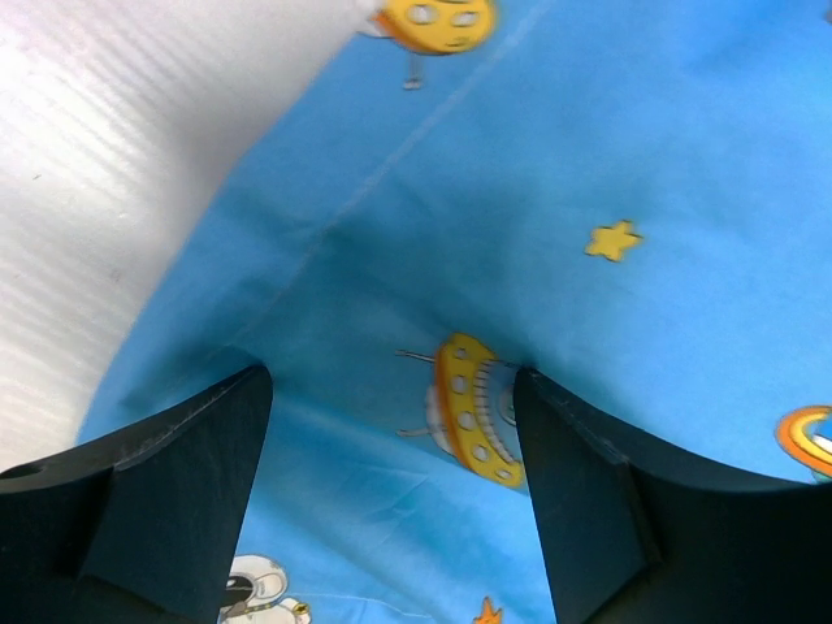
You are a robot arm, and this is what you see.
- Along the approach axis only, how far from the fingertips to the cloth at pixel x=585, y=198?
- 2.9cm
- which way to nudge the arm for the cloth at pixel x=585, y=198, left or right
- right
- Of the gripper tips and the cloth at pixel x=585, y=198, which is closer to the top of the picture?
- the cloth at pixel x=585, y=198
